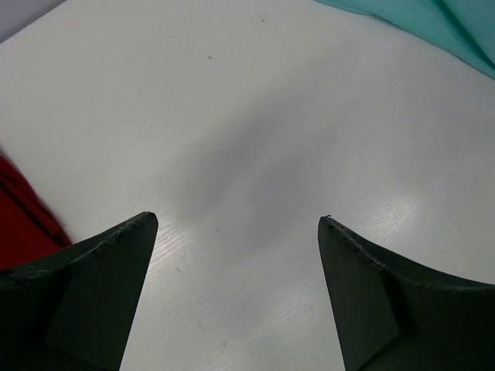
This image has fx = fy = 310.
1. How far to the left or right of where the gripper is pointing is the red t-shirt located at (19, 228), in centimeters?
22.5 left
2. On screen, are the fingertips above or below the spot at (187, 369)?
above
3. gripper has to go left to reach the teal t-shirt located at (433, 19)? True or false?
false
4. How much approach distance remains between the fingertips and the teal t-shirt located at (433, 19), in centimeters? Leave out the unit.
33.6
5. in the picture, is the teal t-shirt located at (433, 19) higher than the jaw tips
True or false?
true
